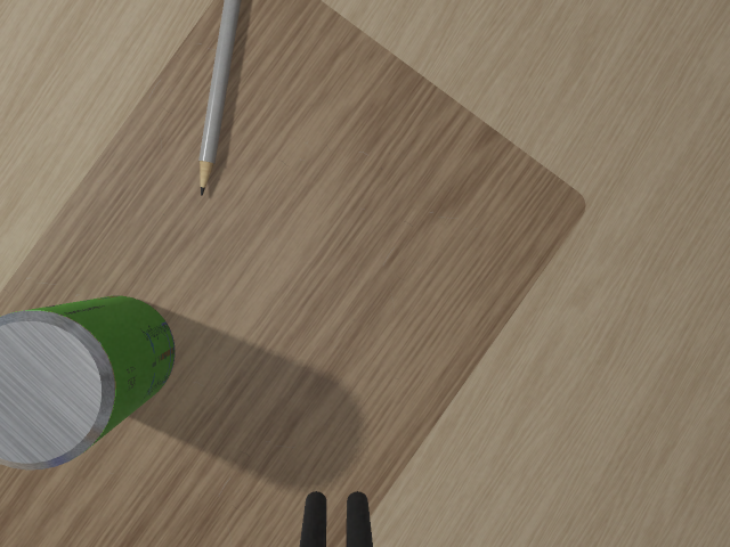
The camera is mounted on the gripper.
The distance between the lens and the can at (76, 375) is 266 millimeters.
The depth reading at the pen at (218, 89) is 379 millimeters.
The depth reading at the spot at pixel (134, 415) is 388 millimeters.
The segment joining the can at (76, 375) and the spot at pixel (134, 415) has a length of 131 millimeters.
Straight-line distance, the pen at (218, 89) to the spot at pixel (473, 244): 177 millimeters.
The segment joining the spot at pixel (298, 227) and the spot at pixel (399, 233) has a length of 61 millimeters.
